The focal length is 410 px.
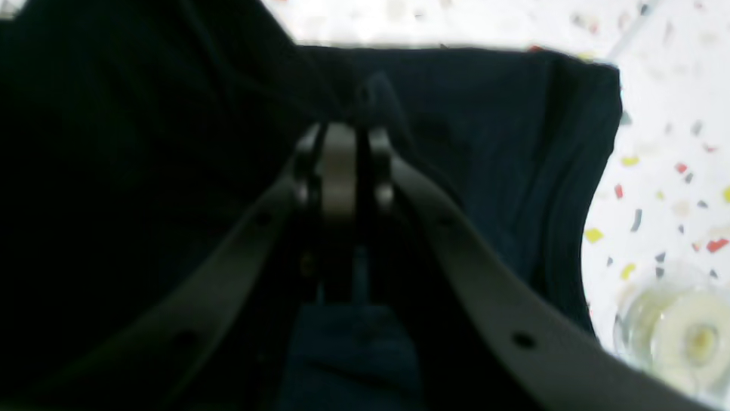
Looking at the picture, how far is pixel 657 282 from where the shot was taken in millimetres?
261

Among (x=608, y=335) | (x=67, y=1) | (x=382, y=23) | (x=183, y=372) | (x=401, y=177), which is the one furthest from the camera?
(x=608, y=335)

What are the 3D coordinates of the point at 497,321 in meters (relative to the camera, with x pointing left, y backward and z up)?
(-0.019, -0.062, -0.017)

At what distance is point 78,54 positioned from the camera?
0.518 feet

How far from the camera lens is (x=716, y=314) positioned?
251 millimetres

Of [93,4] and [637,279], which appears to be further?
[637,279]

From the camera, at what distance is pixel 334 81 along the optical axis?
0.603ft

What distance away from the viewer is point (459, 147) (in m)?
0.198

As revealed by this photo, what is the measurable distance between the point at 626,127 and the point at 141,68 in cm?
25.6

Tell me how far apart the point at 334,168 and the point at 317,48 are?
11.3 centimetres

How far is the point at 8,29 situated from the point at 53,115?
3.7 centimetres

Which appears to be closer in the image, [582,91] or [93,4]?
[93,4]

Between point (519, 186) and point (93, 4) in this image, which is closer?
point (93, 4)

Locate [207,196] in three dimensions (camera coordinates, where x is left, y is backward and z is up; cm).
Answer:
(6.7, -17.6, 0.4)

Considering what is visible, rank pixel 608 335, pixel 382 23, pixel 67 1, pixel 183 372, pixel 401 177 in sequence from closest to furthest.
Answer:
pixel 183 372 < pixel 401 177 < pixel 67 1 < pixel 382 23 < pixel 608 335

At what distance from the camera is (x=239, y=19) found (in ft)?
0.554

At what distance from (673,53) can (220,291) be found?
11.43 inches

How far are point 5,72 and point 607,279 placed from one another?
0.315 metres

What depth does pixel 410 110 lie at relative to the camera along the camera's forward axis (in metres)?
0.192

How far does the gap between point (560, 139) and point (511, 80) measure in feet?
0.144

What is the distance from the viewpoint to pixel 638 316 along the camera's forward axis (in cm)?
25.7

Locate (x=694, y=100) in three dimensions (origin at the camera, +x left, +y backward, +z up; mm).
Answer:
(-198, -251, 63)

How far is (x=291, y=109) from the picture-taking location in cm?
17.6
